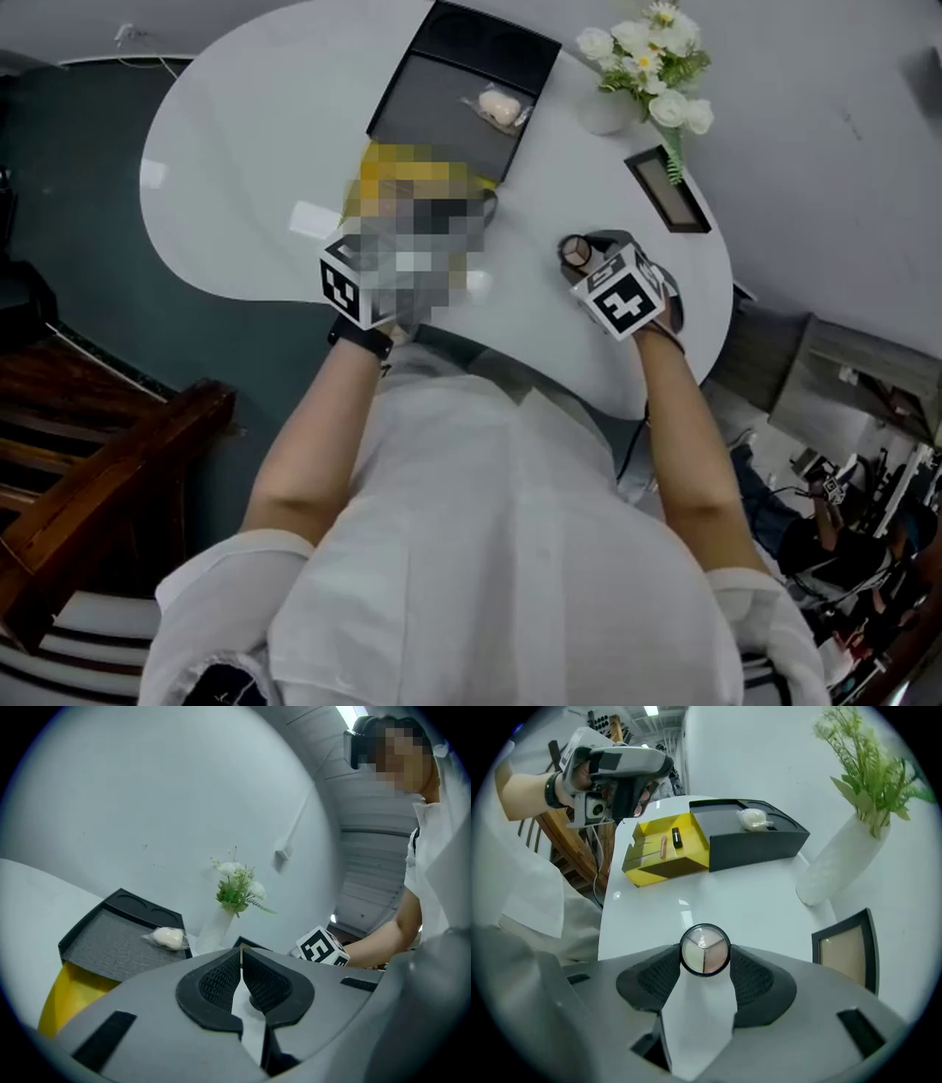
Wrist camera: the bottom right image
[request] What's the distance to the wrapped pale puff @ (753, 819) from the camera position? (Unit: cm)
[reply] 16.4 cm
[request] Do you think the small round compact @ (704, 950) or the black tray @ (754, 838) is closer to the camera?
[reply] the small round compact
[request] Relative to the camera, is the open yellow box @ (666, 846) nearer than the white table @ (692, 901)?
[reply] no
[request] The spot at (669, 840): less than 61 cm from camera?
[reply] yes
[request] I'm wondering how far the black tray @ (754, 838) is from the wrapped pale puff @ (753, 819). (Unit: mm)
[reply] 35 mm
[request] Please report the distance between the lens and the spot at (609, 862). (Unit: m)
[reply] 1.063 m
